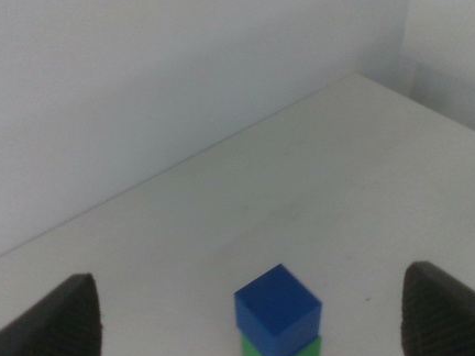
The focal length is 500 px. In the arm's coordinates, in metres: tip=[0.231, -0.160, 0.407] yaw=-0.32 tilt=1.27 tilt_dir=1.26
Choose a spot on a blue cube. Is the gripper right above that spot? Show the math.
Blue cube: pixel (277, 307)
Where the gripper would land: below the image
Gap right in the image ≈ 0.013 m
Gap up in the image ≈ 0.162 m
Image right, in the arm's axes = (cos(yaw), sin(yaw)) = (cos(-0.32), sin(-0.32)) = (0.949, -0.315)
Image up, in the arm's axes = (-sin(yaw), cos(yaw)) = (0.315, 0.949)
Move = gap right * image right + gap up * image up = 0.013 * (0.949, -0.315) + 0.162 * (0.315, 0.949) = (0.063, 0.150) m
Goal = tip + move = (0.231, -0.160) + (0.063, 0.150) = (0.294, -0.010) m
Length of the move = sqrt(0.063^2 + 0.150^2) = 0.163 m
Lined up (within 0.02 m)? 0.163 >= 0.02, so no
